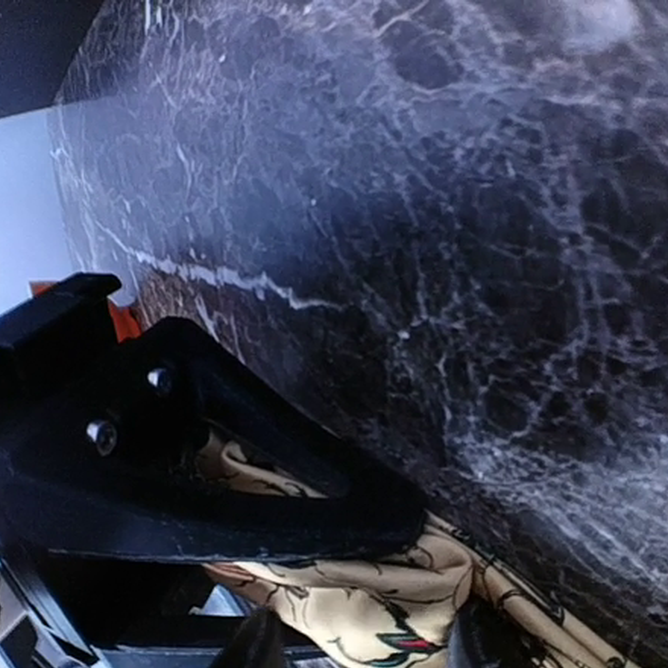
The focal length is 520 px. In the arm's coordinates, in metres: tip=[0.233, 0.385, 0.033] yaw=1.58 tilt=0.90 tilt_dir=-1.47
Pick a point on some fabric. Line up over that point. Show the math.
Fabric: at (380, 615)
Going straight down, the gripper lands at: (445, 574)
Error right in the image ≈ 0.001 m
Error up in the image ≈ 0.004 m
Image right, in the arm's axes = (cos(yaw), sin(yaw)) = (cos(1.58), sin(1.58)) = (-0.009, 1.000)
Image up, in the arm's axes = (-sin(yaw), cos(yaw)) = (-1.000, -0.009)
Move = error right * image right + error up * image up = 0.001 * (-0.009, 1.000) + 0.004 * (-1.000, -0.009) = (-0.004, 0.001) m
Goal = tip + move = (0.233, 0.385) + (-0.004, 0.001) = (0.229, 0.386) m
Length of the move = sqrt((-0.004)^2 + 0.001^2) = 0.004 m
Lined up to begin with (within 0.02 m)? 0.004 < 0.02, so yes
